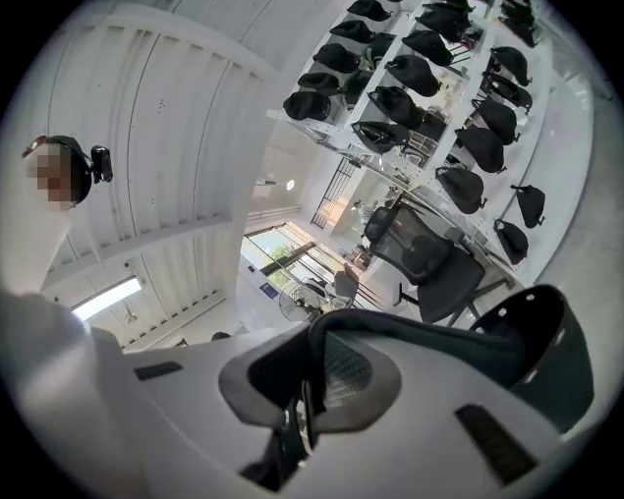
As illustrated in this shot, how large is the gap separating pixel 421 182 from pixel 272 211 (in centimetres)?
659.3

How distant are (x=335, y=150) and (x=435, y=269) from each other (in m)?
1.44

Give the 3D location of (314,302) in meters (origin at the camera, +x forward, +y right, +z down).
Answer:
(3.681, 0.073, 1.347)

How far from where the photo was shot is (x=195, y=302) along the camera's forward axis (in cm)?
263.7

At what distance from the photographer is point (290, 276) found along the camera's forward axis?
5.09 metres

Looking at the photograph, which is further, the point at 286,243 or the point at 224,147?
the point at 286,243

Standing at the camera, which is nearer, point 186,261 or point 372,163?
point 372,163

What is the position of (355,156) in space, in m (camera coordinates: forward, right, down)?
(1.186, 0.385, -0.837)

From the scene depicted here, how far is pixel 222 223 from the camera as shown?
203.7 centimetres

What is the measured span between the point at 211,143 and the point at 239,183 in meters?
0.64

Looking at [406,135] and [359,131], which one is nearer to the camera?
[406,135]

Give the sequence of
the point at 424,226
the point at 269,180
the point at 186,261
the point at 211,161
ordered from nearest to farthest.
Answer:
the point at 424,226
the point at 211,161
the point at 186,261
the point at 269,180

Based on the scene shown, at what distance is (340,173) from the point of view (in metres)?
6.32

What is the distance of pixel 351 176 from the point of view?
6.13 m

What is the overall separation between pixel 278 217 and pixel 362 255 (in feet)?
14.01

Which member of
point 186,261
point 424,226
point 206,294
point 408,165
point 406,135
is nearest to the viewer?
point 406,135

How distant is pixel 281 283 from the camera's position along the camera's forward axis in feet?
15.60

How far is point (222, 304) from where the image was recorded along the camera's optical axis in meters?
3.14

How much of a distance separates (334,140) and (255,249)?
4923 millimetres

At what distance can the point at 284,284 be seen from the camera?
4781 millimetres

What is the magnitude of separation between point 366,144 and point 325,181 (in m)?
6.76

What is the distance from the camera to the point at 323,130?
0.70 m

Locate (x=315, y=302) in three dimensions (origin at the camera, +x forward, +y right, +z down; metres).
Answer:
(3.673, 0.098, 1.344)
